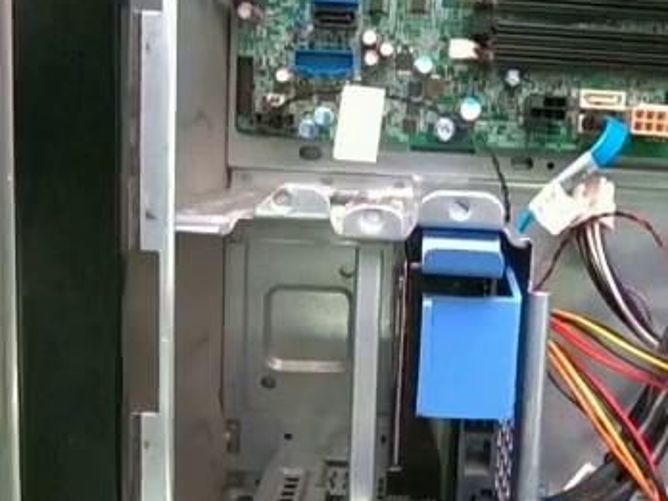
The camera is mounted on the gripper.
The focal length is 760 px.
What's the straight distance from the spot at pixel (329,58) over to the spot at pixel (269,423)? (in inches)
6.0 in
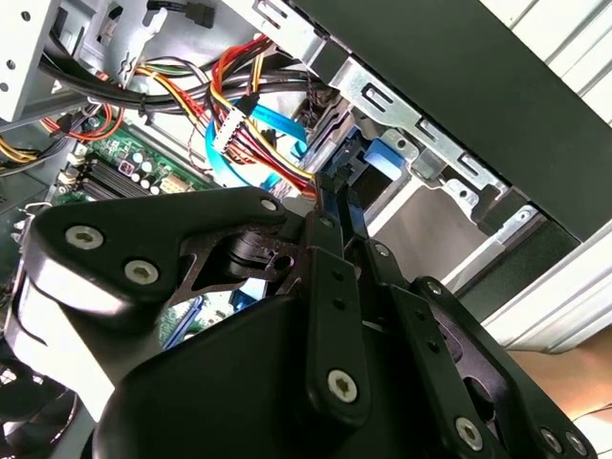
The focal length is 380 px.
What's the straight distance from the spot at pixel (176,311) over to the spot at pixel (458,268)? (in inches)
12.0 in
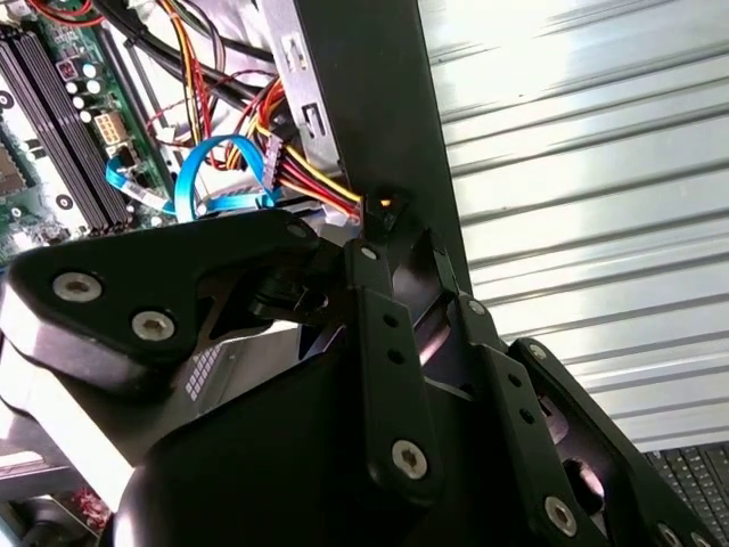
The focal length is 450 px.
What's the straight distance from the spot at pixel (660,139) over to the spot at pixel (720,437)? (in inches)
13.0 in
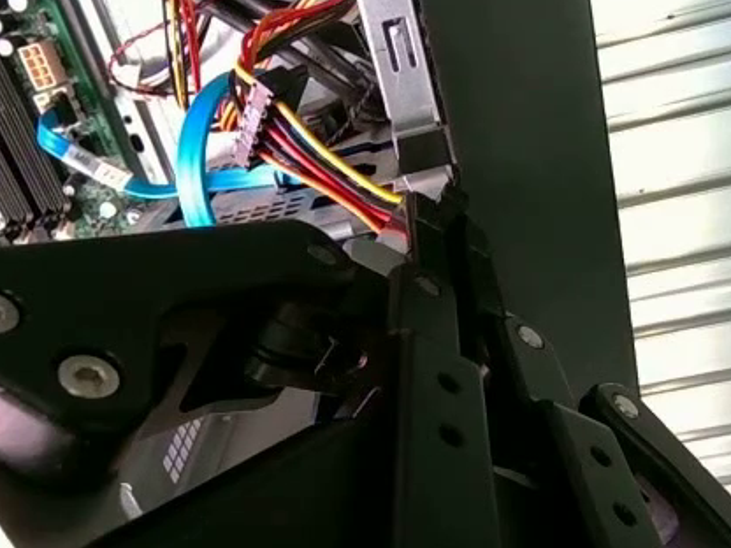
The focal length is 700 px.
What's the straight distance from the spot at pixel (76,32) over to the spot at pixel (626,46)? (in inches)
9.8 in
